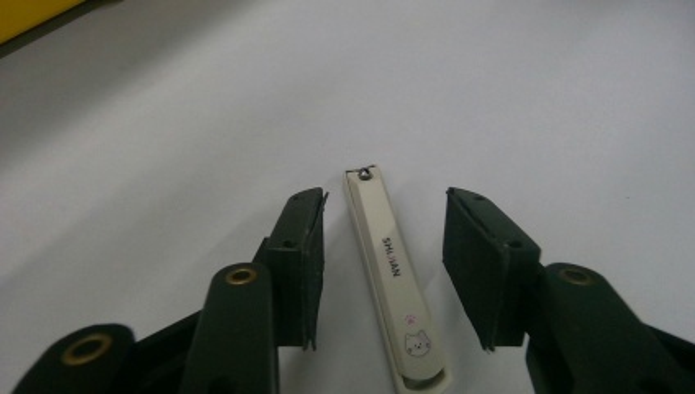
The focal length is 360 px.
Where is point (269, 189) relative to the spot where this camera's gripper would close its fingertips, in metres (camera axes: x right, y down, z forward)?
(-0.038, -0.009, 0.013)

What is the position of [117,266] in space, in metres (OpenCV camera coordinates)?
(-0.073, 0.023, 0.112)

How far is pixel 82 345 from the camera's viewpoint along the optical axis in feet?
0.179

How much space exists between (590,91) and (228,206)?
0.504 ft

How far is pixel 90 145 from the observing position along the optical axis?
13.3 centimetres

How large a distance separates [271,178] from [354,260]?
0.139 ft

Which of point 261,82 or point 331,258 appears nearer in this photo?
point 331,258

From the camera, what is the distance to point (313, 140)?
0.136m

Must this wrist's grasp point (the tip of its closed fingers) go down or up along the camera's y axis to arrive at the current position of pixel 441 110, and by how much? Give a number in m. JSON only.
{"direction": "up", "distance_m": 0.041}

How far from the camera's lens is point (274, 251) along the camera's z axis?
7.1cm

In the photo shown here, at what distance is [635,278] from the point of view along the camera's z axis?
0.369 feet

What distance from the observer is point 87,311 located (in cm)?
10.6

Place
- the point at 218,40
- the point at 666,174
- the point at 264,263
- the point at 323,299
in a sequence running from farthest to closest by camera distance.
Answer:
the point at 218,40, the point at 666,174, the point at 323,299, the point at 264,263

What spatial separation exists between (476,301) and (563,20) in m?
0.158

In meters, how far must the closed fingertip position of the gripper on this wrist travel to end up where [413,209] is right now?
0.016

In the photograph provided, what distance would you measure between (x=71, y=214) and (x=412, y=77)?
0.138 meters

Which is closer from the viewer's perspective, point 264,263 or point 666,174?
point 264,263

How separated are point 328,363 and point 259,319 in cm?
5.2

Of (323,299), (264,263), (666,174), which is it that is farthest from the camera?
(666,174)

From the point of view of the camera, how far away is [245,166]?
0.426ft

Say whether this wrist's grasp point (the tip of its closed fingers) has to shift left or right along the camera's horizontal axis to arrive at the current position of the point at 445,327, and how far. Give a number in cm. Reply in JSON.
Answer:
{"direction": "right", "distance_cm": 1.9}

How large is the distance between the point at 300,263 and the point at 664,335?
0.211 feet

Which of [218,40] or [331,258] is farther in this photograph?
[218,40]

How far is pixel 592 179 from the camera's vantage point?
0.129 m

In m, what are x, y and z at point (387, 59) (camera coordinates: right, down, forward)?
(0.018, -0.060, 0.155)

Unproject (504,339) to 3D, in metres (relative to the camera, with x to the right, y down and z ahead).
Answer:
(0.033, 0.030, 0.073)

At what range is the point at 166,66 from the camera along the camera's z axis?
0.500 feet
